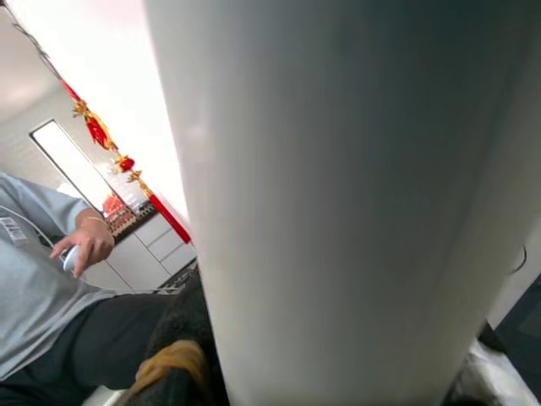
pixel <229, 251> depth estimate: 60 mm
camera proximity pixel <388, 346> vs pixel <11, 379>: Pixel <388, 346>
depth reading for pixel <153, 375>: 64 mm
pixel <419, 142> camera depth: 47 mm
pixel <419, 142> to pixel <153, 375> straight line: 63 mm
